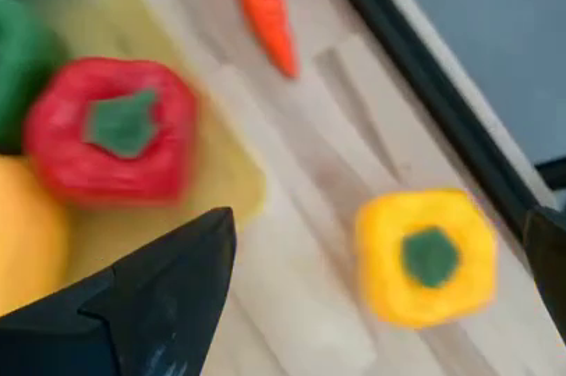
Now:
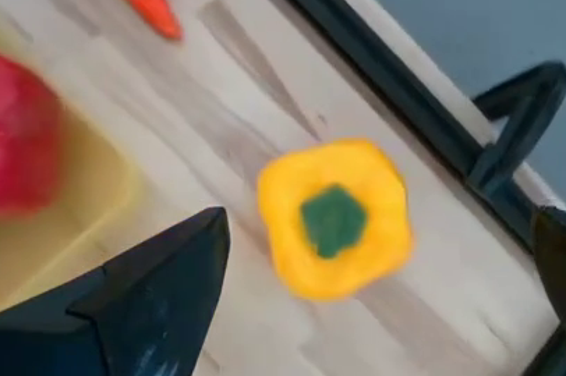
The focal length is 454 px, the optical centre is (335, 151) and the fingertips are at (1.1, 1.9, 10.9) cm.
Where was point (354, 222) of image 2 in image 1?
[448, 262]
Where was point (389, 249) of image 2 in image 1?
[477, 290]
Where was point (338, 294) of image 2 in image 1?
[423, 322]
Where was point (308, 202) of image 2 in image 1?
[409, 237]
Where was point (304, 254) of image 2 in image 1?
[401, 281]
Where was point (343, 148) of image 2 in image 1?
[444, 195]
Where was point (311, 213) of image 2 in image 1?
[411, 247]
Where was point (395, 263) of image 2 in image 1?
[479, 303]
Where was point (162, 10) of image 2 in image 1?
[287, 53]
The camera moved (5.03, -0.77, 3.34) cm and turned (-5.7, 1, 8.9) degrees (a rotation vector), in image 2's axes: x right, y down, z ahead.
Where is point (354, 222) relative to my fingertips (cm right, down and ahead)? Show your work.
Same point in image 1: (448, 262)
Lens distortion: small
With the camera's turn undone = (448, 262) rotated by (5.7, -1, -8.9) degrees = (450, 197)
Shift in x = 450 - 354 = 96 px
Pixels from centre = 450 - 335 = 115 px
Depth = (focal length × move right - pixels from centre × move ahead) / shift = (454 × 5.03 - 115 × 3.34) / 96 = (2283.62 - 384.1) / 96 = 1899.52 / 96 = 19.8 cm
Right of the camera = (x - centre x) × depth / focal length = (354 - 335) × 19.8 / 454 = 0.8 cm
Down from the camera = (y - centre y) × depth / focal length = (222 - 151) × 19.8 / 454 = 3.1 cm
From the fingertips = (right, down, depth) - fingertips = (0.8, 3.1, 19.8) - (1.1, 1.9, 10.9) = (-0.3, 1.2, 8.9) cm
Between the fingers? no
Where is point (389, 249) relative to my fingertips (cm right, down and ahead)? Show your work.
Same point in image 1: (477, 290)
Lens distortion: small
With the camera's turn undone = (477, 290) rotated by (5.7, -1, -8.9) degrees = (481, 219)
Shift in x = 481 - 389 = 92 px
Pixels from centre = 481 - 335 = 146 px
Depth = (focal length × move right - pixels from centre × move ahead) / shift = (454 × 5.03 - 146 × 3.34) / 92 = (2283.62 - 487.64) / 92 = 1795.98 / 92 = 19.5 cm
Right of the camera = (x - centre x) × depth / focal length = (389 - 335) × 19.5 / 454 = 2.3 cm
Down from the camera = (y - centre y) × depth / focal length = (249 - 151) × 19.5 / 454 = 4.2 cm
From the fingertips = (right, down, depth) - fingertips = (2.3, 4.2, 19.5) - (1.1, 1.9, 10.9) = (1.2, 2.3, 8.6) cm
Between the fingers? no
